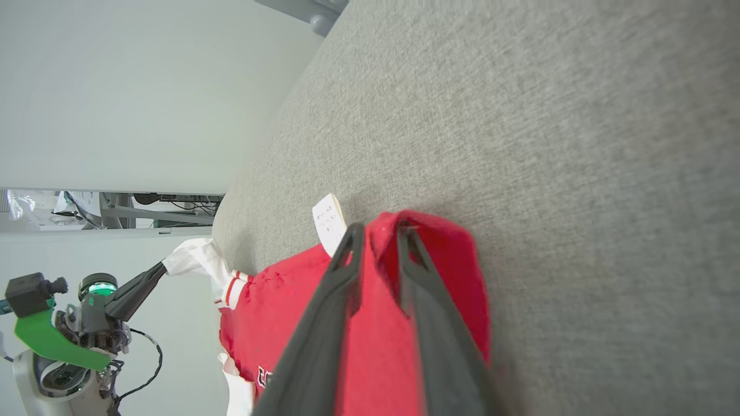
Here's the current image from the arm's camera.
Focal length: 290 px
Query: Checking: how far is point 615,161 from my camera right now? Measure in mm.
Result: 76 mm
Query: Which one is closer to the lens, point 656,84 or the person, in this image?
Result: I can't find the person in this picture.
